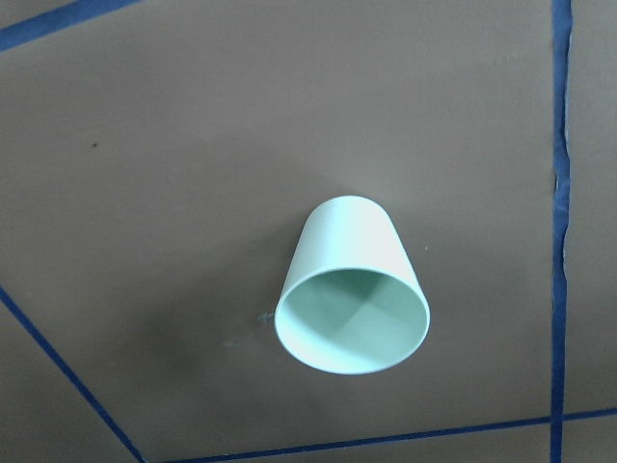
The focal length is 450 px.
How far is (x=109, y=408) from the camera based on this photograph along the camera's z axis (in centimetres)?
41.2

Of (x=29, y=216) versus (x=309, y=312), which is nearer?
(x=309, y=312)

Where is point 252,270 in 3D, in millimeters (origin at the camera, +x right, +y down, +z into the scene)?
(-40, 26, 315)

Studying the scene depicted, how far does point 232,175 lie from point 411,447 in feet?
1.016

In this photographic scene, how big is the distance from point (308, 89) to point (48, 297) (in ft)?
0.832

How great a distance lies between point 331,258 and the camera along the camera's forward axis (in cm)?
21.1

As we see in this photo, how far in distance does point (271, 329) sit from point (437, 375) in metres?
0.140

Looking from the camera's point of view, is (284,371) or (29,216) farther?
(284,371)

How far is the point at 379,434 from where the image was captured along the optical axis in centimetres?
41.2

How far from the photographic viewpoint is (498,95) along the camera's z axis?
9.48 inches

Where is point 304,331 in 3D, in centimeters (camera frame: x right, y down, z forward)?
(-0.3, 5.5, 25.6)

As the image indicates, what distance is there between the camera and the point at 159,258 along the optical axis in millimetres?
314

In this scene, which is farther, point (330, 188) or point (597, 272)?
point (597, 272)

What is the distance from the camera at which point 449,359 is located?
1.158 feet

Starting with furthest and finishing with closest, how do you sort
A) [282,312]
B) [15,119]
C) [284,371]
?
[284,371] → [15,119] → [282,312]

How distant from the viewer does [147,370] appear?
380 millimetres

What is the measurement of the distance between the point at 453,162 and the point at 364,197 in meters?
0.056

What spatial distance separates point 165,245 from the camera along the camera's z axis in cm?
30.7

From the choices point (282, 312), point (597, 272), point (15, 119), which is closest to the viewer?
point (282, 312)

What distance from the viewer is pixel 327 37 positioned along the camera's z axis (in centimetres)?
23.0

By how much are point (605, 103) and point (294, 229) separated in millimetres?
190

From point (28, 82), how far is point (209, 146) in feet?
0.345

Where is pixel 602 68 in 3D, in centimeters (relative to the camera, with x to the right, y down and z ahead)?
(15.1, -8.5, 23.0)
